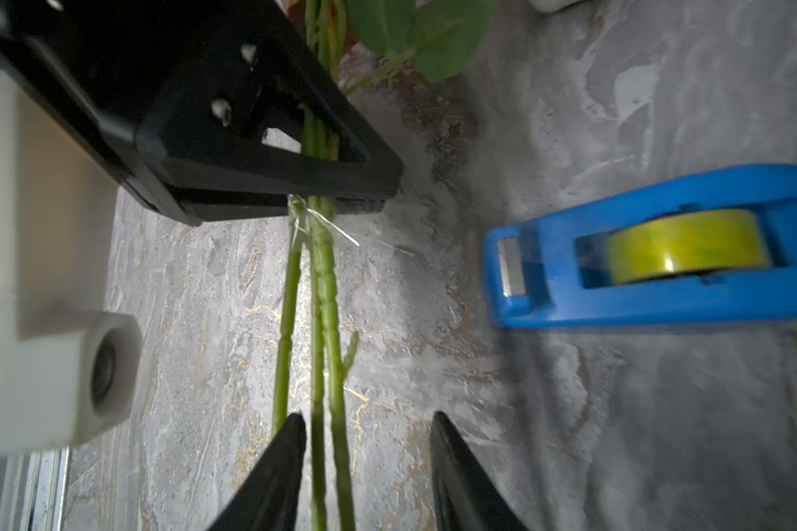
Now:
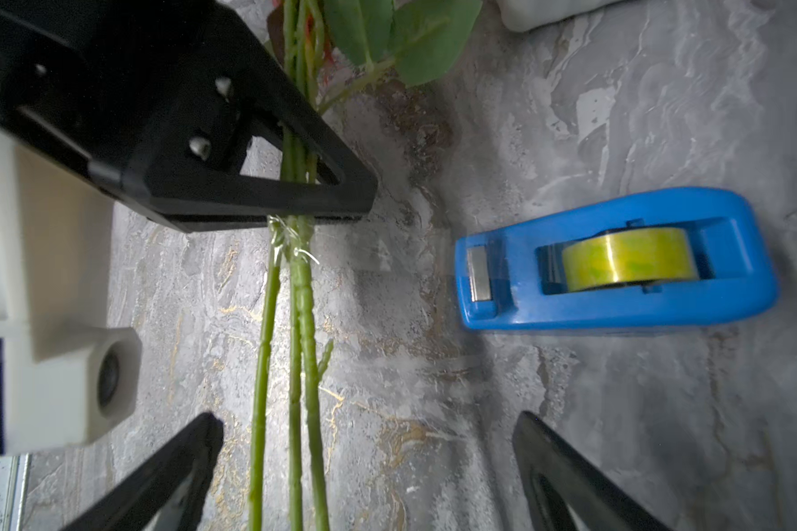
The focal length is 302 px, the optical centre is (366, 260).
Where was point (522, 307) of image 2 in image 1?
[560, 302]
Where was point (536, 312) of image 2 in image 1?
[576, 307]
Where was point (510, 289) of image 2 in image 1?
[546, 283]
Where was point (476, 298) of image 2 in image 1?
[509, 293]
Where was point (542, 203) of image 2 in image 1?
[578, 192]
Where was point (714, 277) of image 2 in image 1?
[788, 265]
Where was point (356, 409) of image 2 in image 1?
[382, 410]
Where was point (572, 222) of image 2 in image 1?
[615, 209]
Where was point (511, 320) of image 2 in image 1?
[548, 316]
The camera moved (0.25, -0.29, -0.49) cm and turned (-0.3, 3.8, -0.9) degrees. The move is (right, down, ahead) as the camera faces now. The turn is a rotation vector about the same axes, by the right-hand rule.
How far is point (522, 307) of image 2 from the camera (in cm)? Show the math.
Match in image 1: (560, 302)
Lens distortion: small
Without the rotation = (560, 302) rotated by (0.3, -3.8, 0.9) degrees = (532, 302)
Parallax in x = 532 − 522 = 10 px
Pixels from centre = 532 − 366 = 166 px
Depth = (focal length × move right − pixels from centre × move ahead) / parallax = (302 × 0.25 − 166 × (-0.49)) / 10 = (75.5 − (-81.34)) / 10 = 156.84 / 10 = 15.7 cm
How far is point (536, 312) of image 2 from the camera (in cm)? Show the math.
Match in image 1: (576, 307)
Lens distortion: small
Without the rotation = (576, 307) rotated by (0.3, -3.8, 0.9) degrees = (547, 306)
Parallax in x = 547 − 536 = 11 px
Pixels from centre = 547 − 366 = 181 px
Depth = (focal length × move right − pixels from centre × move ahead) / parallax = (302 × 0.25 − 181 × (-0.49)) / 11 = (75.5 − (-88.69)) / 11 = 164.19 / 11 = 14.9 cm
